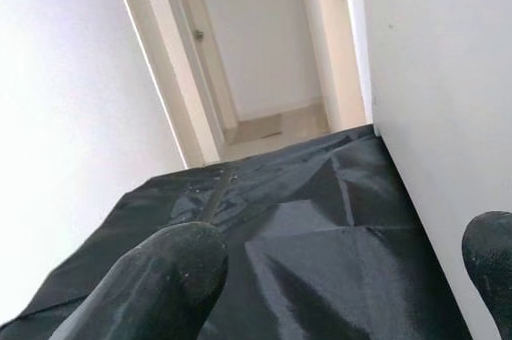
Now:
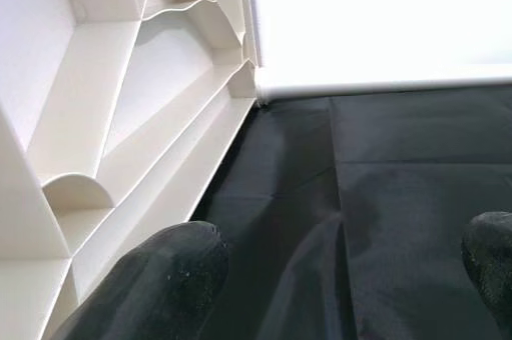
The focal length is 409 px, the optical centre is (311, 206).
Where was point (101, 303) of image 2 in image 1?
on the gripper
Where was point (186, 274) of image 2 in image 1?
on the gripper
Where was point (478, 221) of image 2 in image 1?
on the gripper
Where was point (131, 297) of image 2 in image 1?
on the gripper
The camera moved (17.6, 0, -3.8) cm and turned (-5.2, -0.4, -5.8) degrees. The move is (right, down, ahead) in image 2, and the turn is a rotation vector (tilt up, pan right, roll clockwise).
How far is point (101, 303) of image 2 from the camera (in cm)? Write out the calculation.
In image 1: it moves with the camera, so can't triangulate
Depth ≈ 6.2 cm
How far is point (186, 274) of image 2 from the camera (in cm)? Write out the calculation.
In image 1: it moves with the camera, so can't triangulate
Depth ≈ 7.5 cm
